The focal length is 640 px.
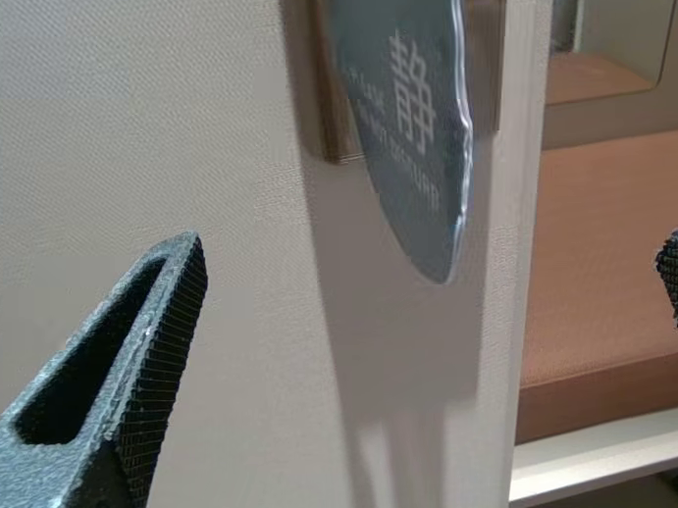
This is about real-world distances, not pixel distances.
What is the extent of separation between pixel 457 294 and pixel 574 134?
753 millimetres

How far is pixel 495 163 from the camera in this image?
26.9 centimetres

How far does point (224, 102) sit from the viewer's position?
9.11 inches

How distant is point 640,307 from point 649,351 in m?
0.064

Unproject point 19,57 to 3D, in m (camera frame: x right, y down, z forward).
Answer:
(-0.100, -0.062, 0.209)

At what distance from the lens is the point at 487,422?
0.364 metres

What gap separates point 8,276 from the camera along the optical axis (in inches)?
9.78

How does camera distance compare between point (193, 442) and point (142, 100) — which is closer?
point (142, 100)

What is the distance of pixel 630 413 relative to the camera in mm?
616

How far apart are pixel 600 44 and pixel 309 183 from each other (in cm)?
80.5

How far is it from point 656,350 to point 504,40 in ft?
1.539

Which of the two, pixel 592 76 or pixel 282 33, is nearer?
pixel 282 33

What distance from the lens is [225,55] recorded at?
0.730 ft

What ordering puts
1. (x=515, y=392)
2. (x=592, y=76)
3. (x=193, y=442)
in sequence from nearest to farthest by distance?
(x=193, y=442)
(x=515, y=392)
(x=592, y=76)

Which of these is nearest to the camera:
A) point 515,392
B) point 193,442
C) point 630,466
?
point 193,442

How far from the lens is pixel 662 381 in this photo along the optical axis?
0.603 m

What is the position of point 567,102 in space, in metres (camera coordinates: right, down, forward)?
(0.339, -0.224, 0.935)

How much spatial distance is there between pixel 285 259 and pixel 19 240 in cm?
9.9

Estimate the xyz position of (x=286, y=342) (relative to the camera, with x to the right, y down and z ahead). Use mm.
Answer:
(-24, 41, 297)

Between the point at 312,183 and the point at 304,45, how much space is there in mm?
57

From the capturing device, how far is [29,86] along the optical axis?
21.5 centimetres

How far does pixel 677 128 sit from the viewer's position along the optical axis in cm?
98.8

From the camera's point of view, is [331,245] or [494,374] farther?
[494,374]
